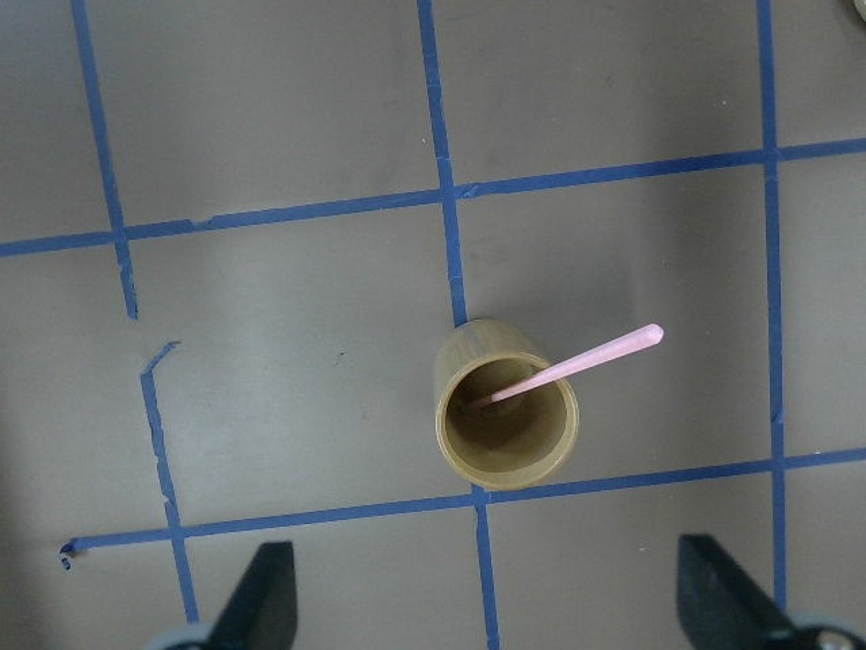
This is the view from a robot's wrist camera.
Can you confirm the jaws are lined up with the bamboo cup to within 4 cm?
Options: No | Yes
No
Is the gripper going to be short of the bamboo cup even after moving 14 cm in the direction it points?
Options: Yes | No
Yes
